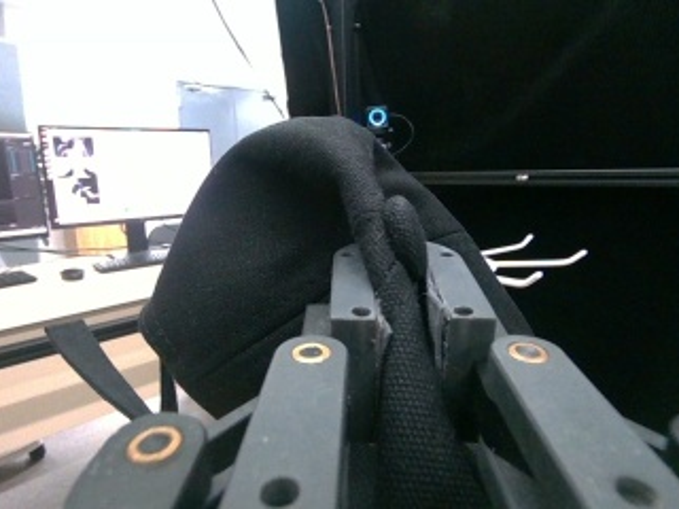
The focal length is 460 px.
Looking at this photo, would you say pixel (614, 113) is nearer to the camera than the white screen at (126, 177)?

yes

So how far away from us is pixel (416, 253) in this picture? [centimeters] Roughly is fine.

About 11 cm.

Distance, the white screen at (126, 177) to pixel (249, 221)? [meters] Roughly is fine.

~1.76 m

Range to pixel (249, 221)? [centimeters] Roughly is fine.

About 16 cm from the camera.

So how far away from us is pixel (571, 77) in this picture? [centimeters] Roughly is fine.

It's roughly 115 cm from the lens.

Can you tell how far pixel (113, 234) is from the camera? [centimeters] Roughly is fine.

187 cm, roughly.

